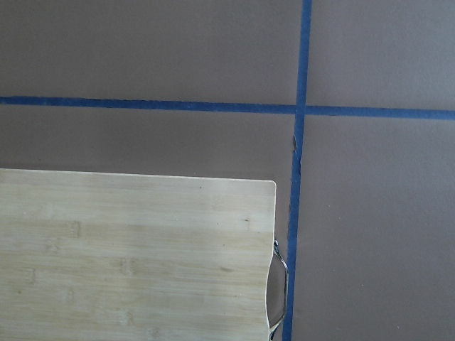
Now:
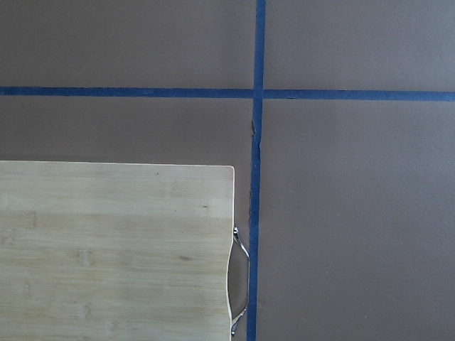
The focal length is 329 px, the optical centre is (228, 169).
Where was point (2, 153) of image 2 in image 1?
[45, 162]
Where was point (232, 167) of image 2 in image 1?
[274, 182]
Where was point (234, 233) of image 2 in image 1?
[275, 246]
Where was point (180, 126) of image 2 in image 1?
[222, 140]
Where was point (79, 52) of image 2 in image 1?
[123, 64]
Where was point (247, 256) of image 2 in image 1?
[286, 268]
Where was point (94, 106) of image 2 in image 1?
[137, 118]
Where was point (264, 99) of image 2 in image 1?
[306, 115]
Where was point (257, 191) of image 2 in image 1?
[297, 205]
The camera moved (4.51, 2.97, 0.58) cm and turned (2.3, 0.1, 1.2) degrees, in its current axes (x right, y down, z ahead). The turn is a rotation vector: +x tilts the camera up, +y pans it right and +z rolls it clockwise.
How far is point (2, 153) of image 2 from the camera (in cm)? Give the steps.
Match in image 1: (45, 162)
Lens distortion: small
With the camera's turn undone = (45, 162) rotated by (-2.3, -0.1, -1.2) degrees = (44, 179)
Disparity in x = 44 - 2 = 42 px
Pixels from centre = 44 - 228 = -184 px
Depth = (focal length * move right - pixels from centre * move ahead) / disparity = (329 * 4.51 - (-184) * 0.58) / 42 = (1483.79 - (-106.72)) / 42 = 1590.51 / 42 = 37.9 cm
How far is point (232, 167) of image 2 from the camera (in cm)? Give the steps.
Match in image 1: (274, 182)
Lens distortion: small
With the camera's turn undone = (274, 182) rotated by (-2.3, -0.1, -1.2) degrees = (274, 194)
Disparity in x = 274 - 232 = 42 px
Pixels from centre = 274 - 228 = 46 px
Depth = (focal length * move right - pixels from centre * move ahead) / disparity = (329 * 4.51 - 46 * 0.58) / 42 = (1483.79 - 26.68) / 42 = 1457.11 / 42 = 34.7 cm
